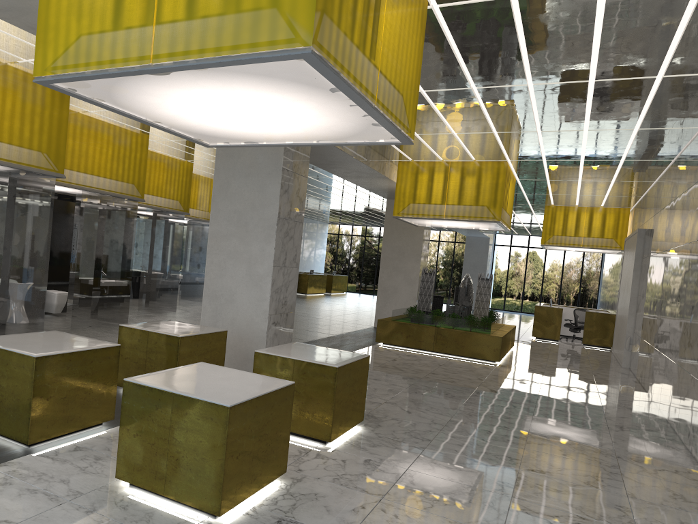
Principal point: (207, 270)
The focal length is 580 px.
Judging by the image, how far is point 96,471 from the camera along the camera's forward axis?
6.47 metres

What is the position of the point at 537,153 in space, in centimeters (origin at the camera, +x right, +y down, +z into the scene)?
(866, -308, 1526)

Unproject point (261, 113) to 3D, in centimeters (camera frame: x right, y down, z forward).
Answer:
(61, -176, 653)

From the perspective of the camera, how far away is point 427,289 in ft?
66.5

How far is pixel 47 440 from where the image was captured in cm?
721

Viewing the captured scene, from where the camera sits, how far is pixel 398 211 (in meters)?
18.3

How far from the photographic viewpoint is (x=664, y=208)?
15.4 metres

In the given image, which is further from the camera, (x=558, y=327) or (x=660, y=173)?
(x=558, y=327)

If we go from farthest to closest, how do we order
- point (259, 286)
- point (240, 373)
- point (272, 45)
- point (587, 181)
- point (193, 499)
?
point (587, 181), point (259, 286), point (240, 373), point (193, 499), point (272, 45)

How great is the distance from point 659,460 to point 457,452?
3375 mm

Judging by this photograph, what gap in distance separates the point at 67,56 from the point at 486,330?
1580 cm

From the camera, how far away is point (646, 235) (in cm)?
1844

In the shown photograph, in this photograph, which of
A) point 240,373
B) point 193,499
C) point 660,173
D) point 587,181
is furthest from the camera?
point 587,181

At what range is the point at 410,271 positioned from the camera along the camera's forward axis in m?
23.8

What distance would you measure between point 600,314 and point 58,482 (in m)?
25.6

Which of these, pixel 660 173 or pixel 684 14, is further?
pixel 660 173

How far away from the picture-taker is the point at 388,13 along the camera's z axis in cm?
591

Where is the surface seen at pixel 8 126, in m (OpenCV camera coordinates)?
(-3.96, -2.87, 11.60)

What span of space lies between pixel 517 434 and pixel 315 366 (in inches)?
163

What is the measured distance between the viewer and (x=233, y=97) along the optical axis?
5954mm

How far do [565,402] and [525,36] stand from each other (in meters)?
8.30

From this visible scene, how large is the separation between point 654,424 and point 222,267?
8.98 m

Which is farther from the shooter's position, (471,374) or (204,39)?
(471,374)
